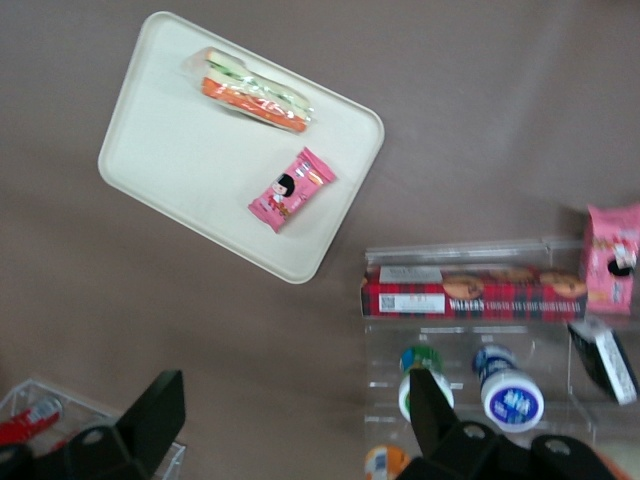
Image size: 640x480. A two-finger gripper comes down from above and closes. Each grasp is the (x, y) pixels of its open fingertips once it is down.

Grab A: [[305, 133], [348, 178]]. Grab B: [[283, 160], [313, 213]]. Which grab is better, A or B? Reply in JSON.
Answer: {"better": "B", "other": "misses"}

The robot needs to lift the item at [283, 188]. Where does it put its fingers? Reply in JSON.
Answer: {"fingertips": [[276, 174], [310, 210]]}

